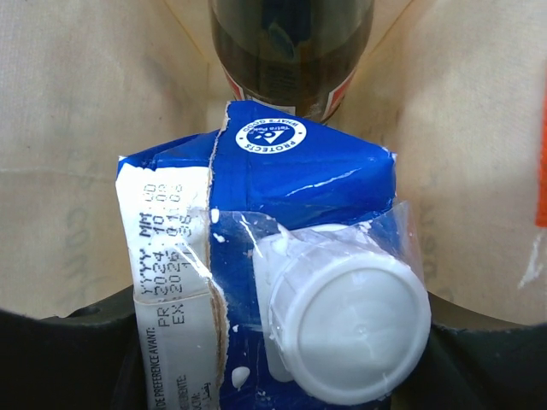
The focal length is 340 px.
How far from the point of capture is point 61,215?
0.117 metres

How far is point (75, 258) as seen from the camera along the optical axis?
0.124 meters

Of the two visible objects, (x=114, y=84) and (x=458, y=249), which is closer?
(x=458, y=249)

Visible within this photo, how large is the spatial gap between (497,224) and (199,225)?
0.076m

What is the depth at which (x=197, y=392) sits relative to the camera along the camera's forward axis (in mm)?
68

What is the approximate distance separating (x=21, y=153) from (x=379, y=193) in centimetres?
10.7

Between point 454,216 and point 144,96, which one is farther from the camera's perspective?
point 144,96

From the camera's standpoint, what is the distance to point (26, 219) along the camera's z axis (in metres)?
0.105

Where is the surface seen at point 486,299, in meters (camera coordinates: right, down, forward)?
(0.058, 0.025, 0.094)

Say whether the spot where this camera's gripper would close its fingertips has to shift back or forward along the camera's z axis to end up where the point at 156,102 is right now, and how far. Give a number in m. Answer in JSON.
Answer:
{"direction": "forward", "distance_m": 0.023}

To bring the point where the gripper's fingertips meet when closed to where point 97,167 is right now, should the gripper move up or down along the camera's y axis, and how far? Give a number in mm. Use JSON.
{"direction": "up", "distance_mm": 35}

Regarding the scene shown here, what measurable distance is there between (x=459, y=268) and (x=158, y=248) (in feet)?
0.297

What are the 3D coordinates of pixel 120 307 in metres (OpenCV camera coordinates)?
(-0.037, 0.023, 0.078)

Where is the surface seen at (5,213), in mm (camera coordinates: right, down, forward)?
(-82, 1, 99)

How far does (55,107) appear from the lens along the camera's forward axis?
0.114 m

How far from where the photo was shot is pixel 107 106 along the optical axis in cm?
13.7

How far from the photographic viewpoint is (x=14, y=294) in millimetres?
103

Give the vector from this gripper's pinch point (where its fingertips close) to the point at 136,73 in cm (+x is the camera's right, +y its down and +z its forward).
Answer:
(-6.6, -8.2, 0.6)

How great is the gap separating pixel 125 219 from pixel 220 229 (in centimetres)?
1.8

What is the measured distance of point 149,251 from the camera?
64mm

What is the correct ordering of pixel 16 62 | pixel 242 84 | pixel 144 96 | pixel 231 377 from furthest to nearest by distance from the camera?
1. pixel 144 96
2. pixel 242 84
3. pixel 16 62
4. pixel 231 377

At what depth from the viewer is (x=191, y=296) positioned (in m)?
0.066

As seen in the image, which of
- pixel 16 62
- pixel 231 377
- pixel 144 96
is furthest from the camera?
pixel 144 96

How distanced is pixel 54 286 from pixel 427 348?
11.9 centimetres

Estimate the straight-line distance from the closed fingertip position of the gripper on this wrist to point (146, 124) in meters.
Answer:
0.089

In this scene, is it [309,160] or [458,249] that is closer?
[309,160]
